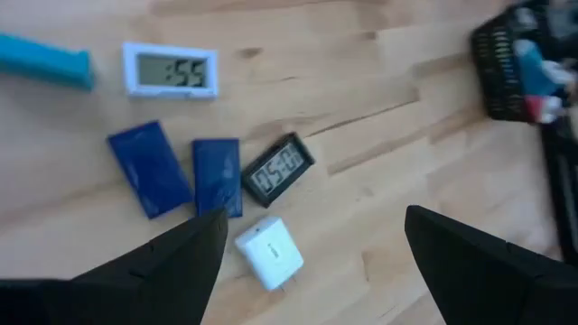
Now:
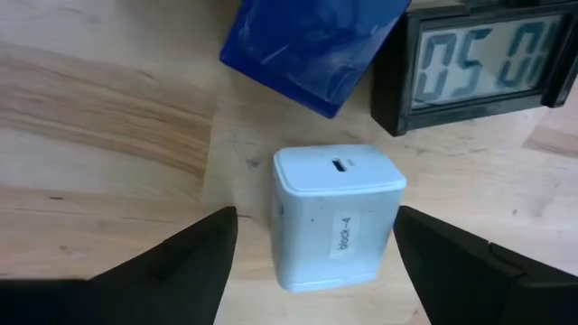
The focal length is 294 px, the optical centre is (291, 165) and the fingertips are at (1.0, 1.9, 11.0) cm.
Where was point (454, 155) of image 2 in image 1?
[305, 197]
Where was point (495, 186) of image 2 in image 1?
[335, 196]
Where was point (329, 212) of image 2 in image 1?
[260, 245]
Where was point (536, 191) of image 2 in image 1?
[357, 186]
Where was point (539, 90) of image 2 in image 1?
[305, 162]
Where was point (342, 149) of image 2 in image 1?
[257, 224]
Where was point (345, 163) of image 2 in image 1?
[259, 227]
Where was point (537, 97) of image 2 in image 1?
[307, 164]
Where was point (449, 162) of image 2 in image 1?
[304, 201]
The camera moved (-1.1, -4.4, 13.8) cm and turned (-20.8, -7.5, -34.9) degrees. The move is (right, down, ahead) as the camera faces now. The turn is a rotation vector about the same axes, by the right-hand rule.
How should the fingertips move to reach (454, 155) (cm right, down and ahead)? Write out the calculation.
In image 1: (305, 197)
Lens distortion: small
Corrected for the turn = (305, 197) rotated by (20.8, 7.5, 34.9) degrees = (354, 109)
Parallax in x = 354 - 454 = -100 px
Pixels from centre = 354 - 291 = 63 px
Depth = (focal length · move right - pixels from centre · move ahead) / parallax = (294 · (-1.1) - 63 · 13.8) / (-100) = (-323.4 - 869.4) / (-100) = -1192.8 / (-100) = 11.9 cm
Right of the camera = (x - centre x) · depth / focal length = (454 - 291) · 11.9 / 294 = 6.6 cm
Down from the camera = (y - centre y) · depth / focal length = (155 - 165) · 11.9 / 294 = -0.4 cm
Offset = (right, down, depth) - fingertips = (6.6, -0.4, 11.9) - (1.0, 1.9, 11.0) = (5.6, -2.3, 0.9) cm
Would the fingertips close on that exact spot? no
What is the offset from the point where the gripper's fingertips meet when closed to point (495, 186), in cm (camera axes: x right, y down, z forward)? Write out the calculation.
In image 1: (335, 196)
Lens distortion: small
Corrected for the turn = (335, 196) rotated by (20.8, 7.5, 34.9) degrees = (380, 126)
Parallax in x = 380 - 495 = -115 px
Pixels from centre = 380 - 291 = 89 px
Depth = (focal length · move right - pixels from centre · move ahead) / parallax = (294 · (-1.1) - 89 · 13.8) / (-115) = (-323.4 - 1228.2) / (-115) = -1551.6 / (-115) = 13.5 cm
Right of the camera = (x - centre x) · depth / focal length = (495 - 291) · 13.5 / 294 = 9.4 cm
Down from the camera = (y - centre y) · depth / focal length = (186 - 165) · 13.5 / 294 = 1.0 cm
Offset = (right, down, depth) - fingertips = (9.4, 1.0, 13.5) - (1.0, 1.9, 11.0) = (8.4, -0.9, 2.5) cm
Would the fingertips close on that exact spot? no
